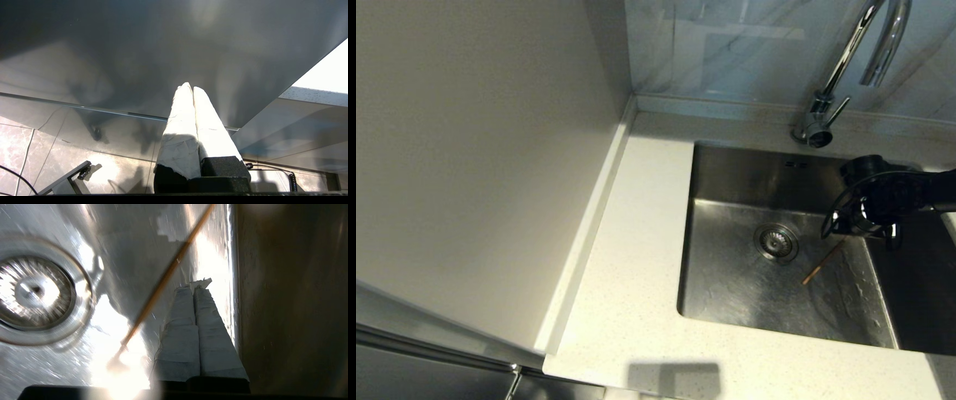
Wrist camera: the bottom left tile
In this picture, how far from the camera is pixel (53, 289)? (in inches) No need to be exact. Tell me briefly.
Maybe 8 inches.
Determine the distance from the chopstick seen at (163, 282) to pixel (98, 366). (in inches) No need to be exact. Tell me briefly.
approx 5 inches
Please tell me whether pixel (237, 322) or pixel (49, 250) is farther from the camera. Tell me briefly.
Pixel (237, 322) is farther.
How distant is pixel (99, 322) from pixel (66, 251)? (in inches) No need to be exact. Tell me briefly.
About 3 inches.
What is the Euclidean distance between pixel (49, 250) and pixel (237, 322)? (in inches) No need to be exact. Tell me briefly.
Looks like 10 inches.
